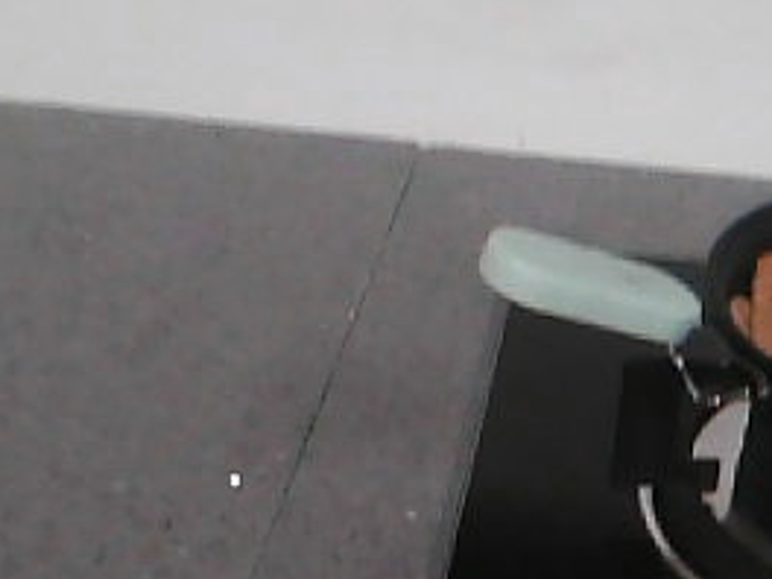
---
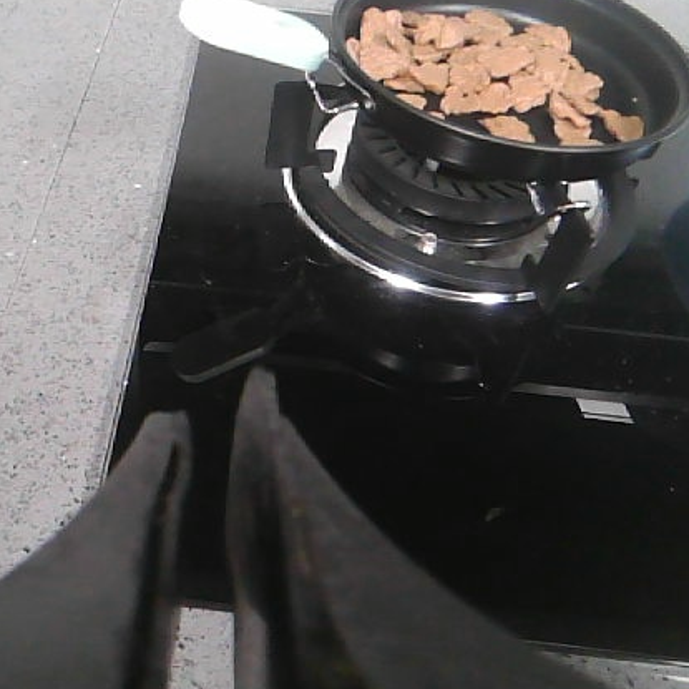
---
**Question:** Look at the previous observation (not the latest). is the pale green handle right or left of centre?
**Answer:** right

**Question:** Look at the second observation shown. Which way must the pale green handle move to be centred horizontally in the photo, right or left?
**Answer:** right

